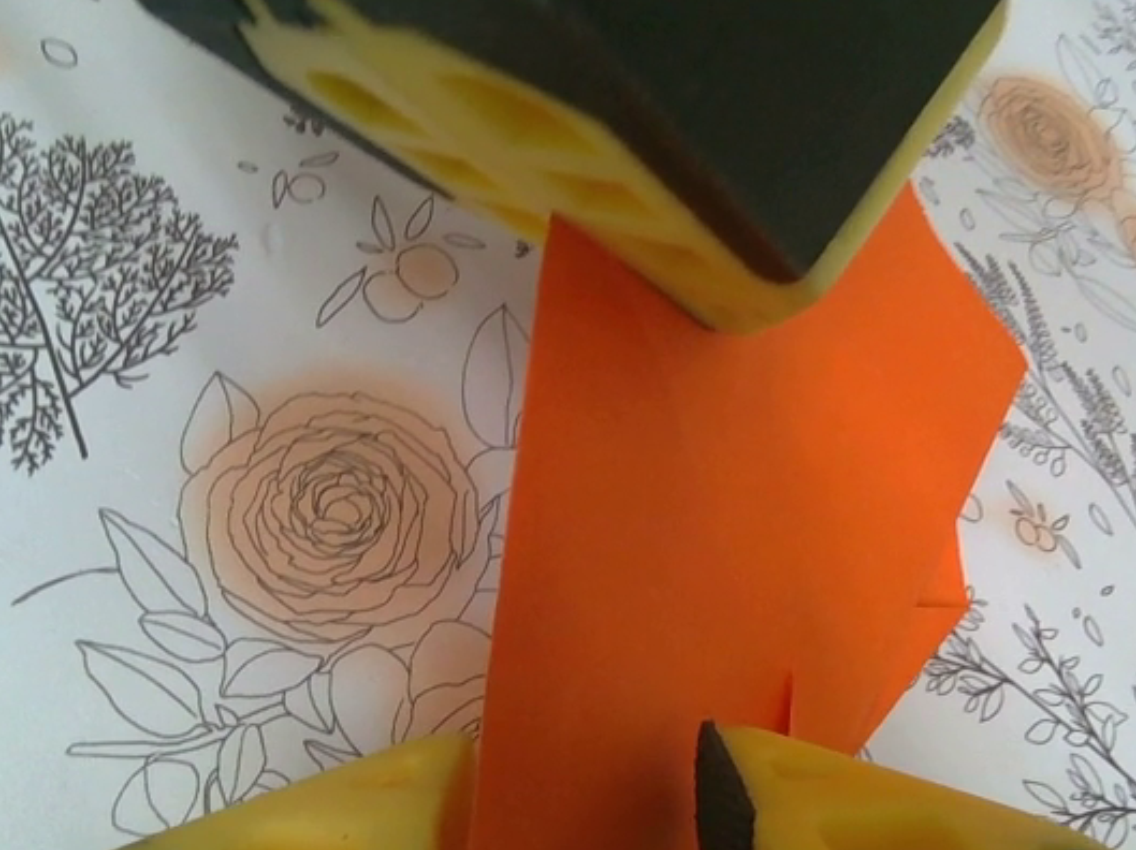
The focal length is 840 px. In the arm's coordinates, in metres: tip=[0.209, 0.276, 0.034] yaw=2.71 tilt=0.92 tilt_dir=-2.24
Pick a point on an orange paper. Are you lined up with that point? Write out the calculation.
Orange paper: pixel (737, 503)
Spot straight below the gripper: (594, 767)
Error right in the image ≈ 0.018 m
Error up in the image ≈ 0.032 m
Image right, in the arm's axes = (cos(yaw), sin(yaw)) = (cos(2.71), sin(2.71)) = (-0.908, 0.418)
Image up, in the arm's axes = (-sin(yaw), cos(yaw)) = (-0.418, -0.908)
Move = error right × image right + error up × image up = 0.018 × (-0.908, 0.418) + 0.032 × (-0.418, -0.908) = (-0.030, -0.022) m
New position = tip + move = (0.209, 0.276) + (-0.030, -0.022) = (0.179, 0.254) m
Distance to move = √((-0.030)² + (-0.022)²) = 0.037 m
Lined up (within 0.02 m)? 0.037 ≥ 0.02, so no
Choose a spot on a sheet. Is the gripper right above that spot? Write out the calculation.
Sheet: pixel (187, 331)
Spot straight below the gripper: (594, 767)
Error right in the image ≈ -0.055 m
Error up in the image ≈ 0.062 m
Image right, in the arm's axes = (cos(yaw), sin(yaw)) = (cos(2.71), sin(2.71)) = (-0.908, 0.418)
Image up, in the arm's axes = (-sin(yaw), cos(yaw)) = (-0.418, -0.908)
Move = error right × image right + error up × image up = -0.055 × (-0.908, 0.418) + 0.062 × (-0.418, -0.908) = (0.024, -0.079) m
New position = tip + move = (0.209, 0.276) + (0.024, -0.079) = (0.233, 0.197) m
Distance to move = √(0.024² + (-0.079)²) = 0.083 m
Lined up (within 0.02 m)? 0.083 ≥ 0.02, so no
